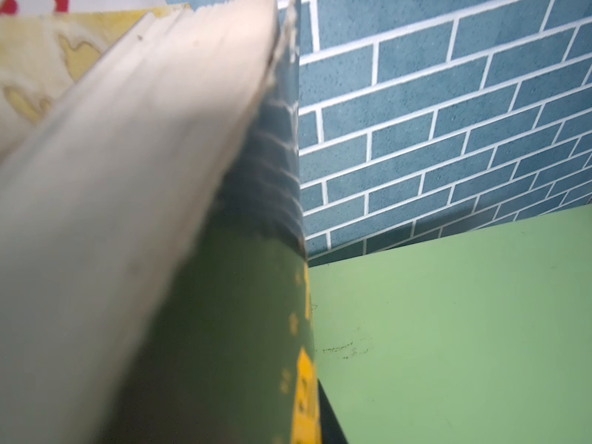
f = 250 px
[request] Range to pixel column 559, row 334 in cm?
[reply] 20.2
[request] Checking: how far is pixel column 397, row 155 from my camera right now in cm?
[reply] 34.9
[request] Work out how far pixel column 491, row 421 is from the camera's viewpoint. (Unit: cm)
[reply] 16.5
[request] So how far away from us is pixel column 385, row 83 in this picture in cm?
[reply] 29.1
[request] How far from the camera would you say pixel column 312, row 53 is in cm?
[reply] 25.0
[request] Say how far pixel column 559, row 334 is from pixel column 491, row 421. (Unit: cm)
[reply] 9.6
[request] How far is pixel column 415, row 97 from me, looking through this camera in cm?
[reply] 31.3
